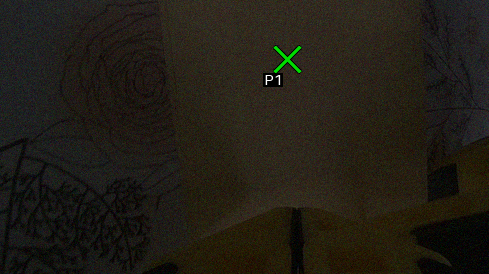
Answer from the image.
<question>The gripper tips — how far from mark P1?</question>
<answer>0.049 metres</answer>
